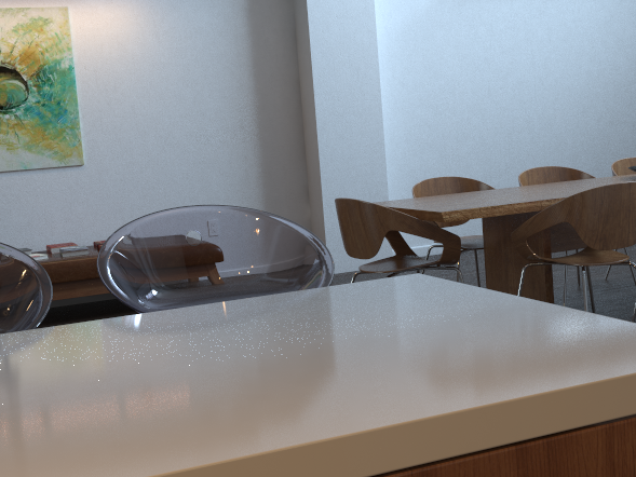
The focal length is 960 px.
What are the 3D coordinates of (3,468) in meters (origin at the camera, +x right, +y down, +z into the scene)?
(-0.32, 0.23, 0.98)

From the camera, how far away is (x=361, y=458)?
100 cm

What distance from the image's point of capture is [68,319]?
6.79 m

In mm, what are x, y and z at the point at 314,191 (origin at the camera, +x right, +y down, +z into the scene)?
(-25, -392, 7978)

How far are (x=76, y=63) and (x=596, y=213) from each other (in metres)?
4.46

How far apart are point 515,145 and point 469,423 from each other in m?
8.04

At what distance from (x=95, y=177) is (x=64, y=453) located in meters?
6.63

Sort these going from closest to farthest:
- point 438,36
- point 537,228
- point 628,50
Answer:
point 537,228
point 438,36
point 628,50

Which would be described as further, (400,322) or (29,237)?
(29,237)

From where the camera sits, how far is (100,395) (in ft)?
4.07

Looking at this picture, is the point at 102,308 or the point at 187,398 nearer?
the point at 187,398

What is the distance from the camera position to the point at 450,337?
1.40 meters

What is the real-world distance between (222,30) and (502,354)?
6.79m

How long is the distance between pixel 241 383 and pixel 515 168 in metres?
7.91

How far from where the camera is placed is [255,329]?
5.18 feet

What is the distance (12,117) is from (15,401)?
6332 millimetres

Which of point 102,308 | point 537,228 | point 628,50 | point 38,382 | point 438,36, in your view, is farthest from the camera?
point 628,50

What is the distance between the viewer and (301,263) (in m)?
2.29

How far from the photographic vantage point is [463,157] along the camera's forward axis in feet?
28.3

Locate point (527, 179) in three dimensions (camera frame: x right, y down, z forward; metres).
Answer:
(1.38, -0.39, 6.25)

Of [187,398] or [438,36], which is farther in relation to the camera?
[438,36]

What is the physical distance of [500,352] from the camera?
4.22 ft

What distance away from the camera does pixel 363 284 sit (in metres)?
1.94
